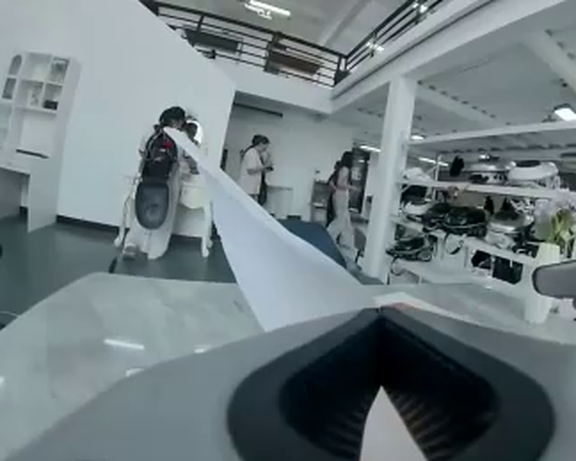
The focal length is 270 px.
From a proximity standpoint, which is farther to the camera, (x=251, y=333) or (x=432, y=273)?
(x=432, y=273)

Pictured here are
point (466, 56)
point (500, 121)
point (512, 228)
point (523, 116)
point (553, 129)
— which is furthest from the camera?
point (500, 121)

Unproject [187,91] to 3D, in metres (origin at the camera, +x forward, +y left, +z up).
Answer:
(3.069, 1.304, 1.611)

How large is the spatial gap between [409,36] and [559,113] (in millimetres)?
1982

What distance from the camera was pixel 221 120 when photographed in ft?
10.509

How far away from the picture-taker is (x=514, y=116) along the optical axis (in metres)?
2.976

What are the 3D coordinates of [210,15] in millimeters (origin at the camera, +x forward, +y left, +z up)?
(4057, 1663, 3736)

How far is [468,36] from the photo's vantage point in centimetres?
146.2

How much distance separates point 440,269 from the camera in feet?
7.591

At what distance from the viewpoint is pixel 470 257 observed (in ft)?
7.619

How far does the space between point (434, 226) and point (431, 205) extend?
36.9 centimetres

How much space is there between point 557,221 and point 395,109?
8.453ft

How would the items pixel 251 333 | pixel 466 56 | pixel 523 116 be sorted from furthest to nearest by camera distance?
1. pixel 523 116
2. pixel 466 56
3. pixel 251 333

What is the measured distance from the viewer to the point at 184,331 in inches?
18.75

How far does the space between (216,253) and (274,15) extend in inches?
272.39

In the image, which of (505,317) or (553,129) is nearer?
(505,317)

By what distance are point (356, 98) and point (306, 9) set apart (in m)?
4.942

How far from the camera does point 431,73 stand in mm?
2252

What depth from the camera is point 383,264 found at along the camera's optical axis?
2804 mm

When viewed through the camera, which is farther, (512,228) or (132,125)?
(132,125)

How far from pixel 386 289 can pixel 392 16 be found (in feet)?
13.652

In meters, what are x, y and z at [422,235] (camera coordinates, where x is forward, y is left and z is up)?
(2.549, -1.364, -0.091)

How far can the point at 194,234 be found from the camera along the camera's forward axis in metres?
3.253
